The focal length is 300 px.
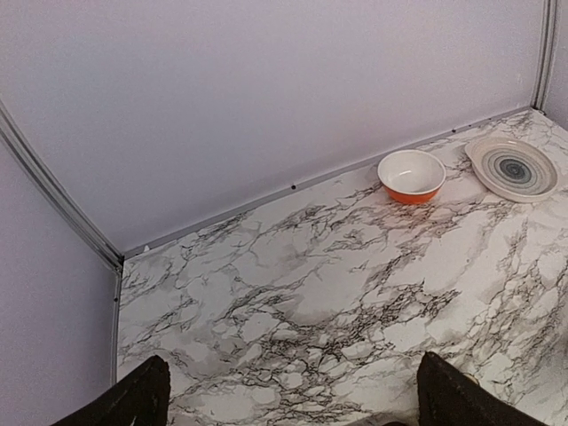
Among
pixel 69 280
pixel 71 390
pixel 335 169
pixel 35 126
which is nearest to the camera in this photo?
pixel 71 390

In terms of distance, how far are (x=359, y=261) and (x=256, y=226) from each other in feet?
0.671

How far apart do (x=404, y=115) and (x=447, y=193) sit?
200 mm

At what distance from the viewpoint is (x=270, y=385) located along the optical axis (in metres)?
0.350

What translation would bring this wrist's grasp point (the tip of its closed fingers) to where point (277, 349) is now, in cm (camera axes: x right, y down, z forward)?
(-1.8, 12.4, 29.1)

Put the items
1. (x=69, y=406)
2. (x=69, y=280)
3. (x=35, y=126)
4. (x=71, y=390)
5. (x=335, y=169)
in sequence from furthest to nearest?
(x=335, y=169) → (x=69, y=280) → (x=35, y=126) → (x=71, y=390) → (x=69, y=406)

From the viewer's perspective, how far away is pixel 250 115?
50.4 centimetres

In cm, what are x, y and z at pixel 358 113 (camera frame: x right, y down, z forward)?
(13.6, -20.7, 55.2)

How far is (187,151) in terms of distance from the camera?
0.515 meters

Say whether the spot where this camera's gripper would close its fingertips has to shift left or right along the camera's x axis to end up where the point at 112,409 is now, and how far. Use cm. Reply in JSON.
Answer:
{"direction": "left", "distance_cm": 4.7}

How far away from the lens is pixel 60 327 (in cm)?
38.2

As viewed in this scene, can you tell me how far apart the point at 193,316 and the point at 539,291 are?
0.534m

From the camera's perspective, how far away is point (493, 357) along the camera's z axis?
0.957 ft

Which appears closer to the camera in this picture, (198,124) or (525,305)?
(525,305)

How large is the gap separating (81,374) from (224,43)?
59.3 cm

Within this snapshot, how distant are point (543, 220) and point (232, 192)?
59.6 cm

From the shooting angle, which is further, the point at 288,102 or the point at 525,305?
the point at 288,102

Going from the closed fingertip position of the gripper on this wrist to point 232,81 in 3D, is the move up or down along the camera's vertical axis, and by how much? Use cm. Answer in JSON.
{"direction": "up", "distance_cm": 28.1}

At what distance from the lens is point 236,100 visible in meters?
0.479

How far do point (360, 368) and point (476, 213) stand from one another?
0.321m

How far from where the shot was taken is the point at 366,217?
1.650 feet

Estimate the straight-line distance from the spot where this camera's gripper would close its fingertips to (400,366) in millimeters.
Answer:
300

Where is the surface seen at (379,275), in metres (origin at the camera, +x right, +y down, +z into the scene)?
(0.132, 0.083, 0.423)

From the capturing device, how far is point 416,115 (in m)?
0.587

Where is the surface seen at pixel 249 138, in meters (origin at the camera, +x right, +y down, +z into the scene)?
(-0.073, -0.147, 0.534)

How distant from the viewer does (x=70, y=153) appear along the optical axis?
442mm
